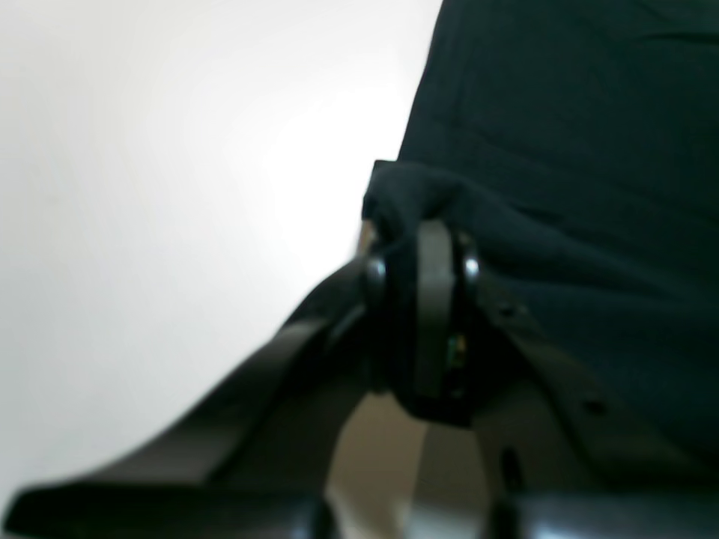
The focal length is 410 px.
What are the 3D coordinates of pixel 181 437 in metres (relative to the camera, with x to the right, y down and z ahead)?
(-0.023, 0.022, 0.057)

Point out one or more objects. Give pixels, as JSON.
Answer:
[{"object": "T-shirt", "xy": [598, 186]}]

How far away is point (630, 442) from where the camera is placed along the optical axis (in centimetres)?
5.1

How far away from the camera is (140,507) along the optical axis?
0.041m

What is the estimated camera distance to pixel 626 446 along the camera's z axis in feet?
0.163

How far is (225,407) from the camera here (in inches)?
2.46

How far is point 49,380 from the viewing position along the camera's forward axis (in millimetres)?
197

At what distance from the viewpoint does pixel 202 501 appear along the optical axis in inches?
1.62

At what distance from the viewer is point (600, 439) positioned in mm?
51

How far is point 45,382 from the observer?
197 mm

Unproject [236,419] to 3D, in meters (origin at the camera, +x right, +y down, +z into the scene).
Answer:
(-0.017, 0.021, 0.060)
